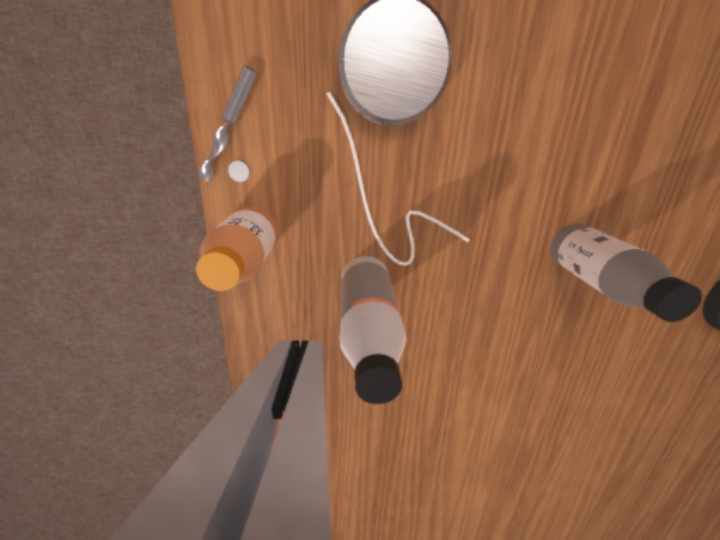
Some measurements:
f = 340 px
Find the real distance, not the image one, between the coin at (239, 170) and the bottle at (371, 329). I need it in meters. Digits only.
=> 0.190
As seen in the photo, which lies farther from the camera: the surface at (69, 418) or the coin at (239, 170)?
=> surface at (69, 418)
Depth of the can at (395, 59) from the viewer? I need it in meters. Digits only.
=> 0.247
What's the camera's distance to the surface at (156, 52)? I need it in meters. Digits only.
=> 0.937
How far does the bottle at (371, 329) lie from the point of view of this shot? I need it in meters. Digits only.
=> 0.235
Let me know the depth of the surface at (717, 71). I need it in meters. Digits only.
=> 0.290
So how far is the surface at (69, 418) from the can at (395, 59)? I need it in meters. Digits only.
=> 1.934
